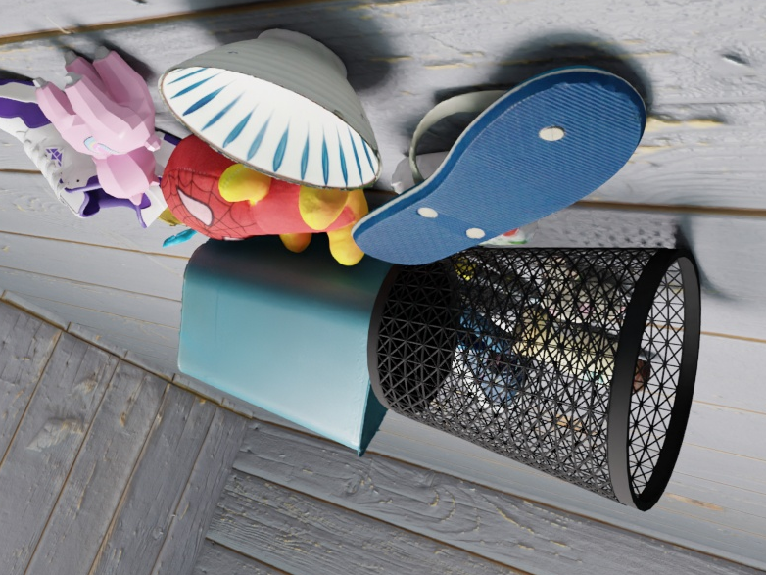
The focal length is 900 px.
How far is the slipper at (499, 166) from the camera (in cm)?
67.0
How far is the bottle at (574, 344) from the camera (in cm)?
105.9
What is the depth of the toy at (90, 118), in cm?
84.9
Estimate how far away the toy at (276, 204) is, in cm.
87.5
